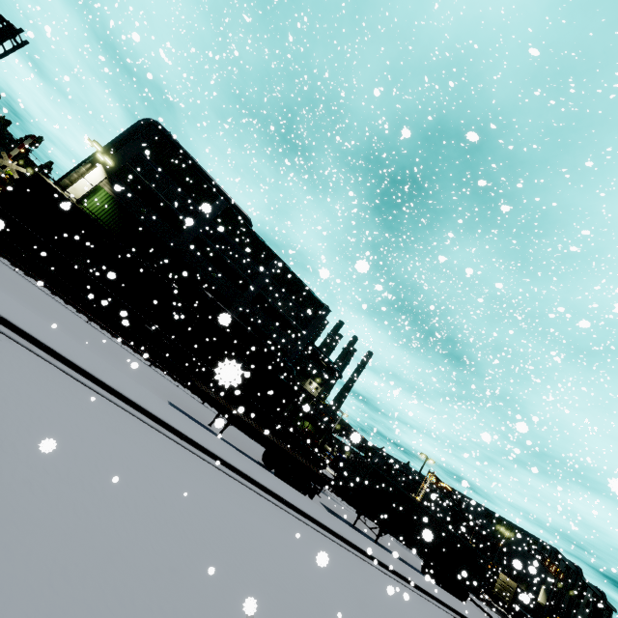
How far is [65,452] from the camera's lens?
5410 millimetres

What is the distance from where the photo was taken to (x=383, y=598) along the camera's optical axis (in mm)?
10867

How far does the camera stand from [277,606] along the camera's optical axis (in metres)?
5.73

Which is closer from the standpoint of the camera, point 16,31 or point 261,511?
point 261,511

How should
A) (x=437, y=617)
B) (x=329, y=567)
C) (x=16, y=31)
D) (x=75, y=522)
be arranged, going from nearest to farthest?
(x=75, y=522) < (x=329, y=567) < (x=437, y=617) < (x=16, y=31)

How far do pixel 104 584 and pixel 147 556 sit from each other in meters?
1.00

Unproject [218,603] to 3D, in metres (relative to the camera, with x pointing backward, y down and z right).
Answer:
(-4.71, 4.49, -1.38)

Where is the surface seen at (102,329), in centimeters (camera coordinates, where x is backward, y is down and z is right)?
(-1839, 124, -1227)

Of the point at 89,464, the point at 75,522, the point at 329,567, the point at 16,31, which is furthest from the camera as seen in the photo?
the point at 16,31

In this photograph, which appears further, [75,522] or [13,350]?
[13,350]

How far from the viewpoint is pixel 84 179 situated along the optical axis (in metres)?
25.1

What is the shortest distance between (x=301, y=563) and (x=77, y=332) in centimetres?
1427

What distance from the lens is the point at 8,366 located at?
267 inches

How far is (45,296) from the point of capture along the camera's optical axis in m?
16.1

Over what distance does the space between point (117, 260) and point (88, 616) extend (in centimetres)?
2292

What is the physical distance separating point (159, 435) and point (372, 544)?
14.6 meters

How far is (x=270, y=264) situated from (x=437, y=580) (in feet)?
103

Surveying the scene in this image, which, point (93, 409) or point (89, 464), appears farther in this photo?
point (93, 409)

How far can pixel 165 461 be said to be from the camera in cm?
818

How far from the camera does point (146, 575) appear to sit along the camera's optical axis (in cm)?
419

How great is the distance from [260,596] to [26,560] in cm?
411

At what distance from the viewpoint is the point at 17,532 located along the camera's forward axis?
136 inches

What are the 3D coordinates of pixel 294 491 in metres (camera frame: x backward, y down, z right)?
(-15.18, 8.99, -0.69)
